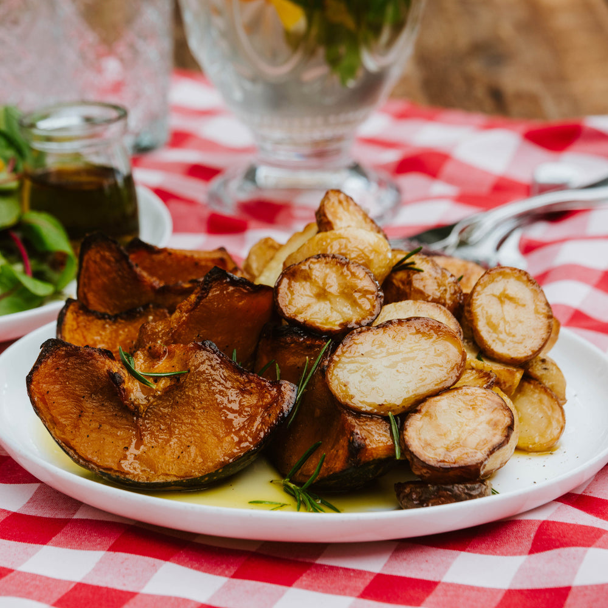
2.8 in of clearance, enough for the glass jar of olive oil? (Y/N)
Y.

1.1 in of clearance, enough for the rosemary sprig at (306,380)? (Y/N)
Y.

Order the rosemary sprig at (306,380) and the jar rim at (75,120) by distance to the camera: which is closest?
The rosemary sprig.

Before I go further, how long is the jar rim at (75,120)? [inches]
2 in.

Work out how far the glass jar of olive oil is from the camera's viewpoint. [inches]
24 in.

